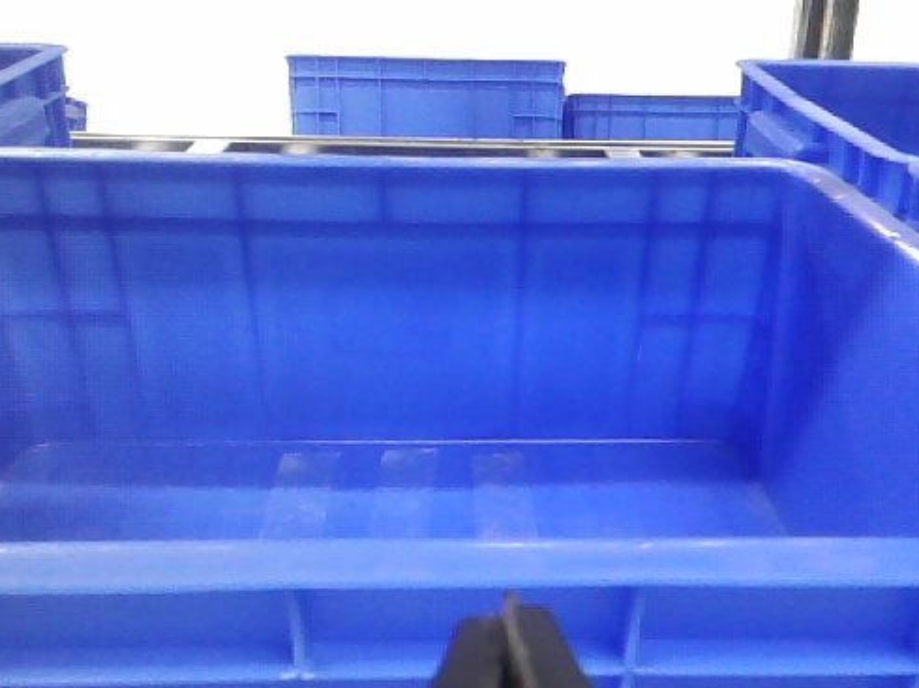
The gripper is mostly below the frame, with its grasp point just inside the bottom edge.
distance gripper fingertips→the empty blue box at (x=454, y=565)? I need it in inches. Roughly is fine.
2 inches
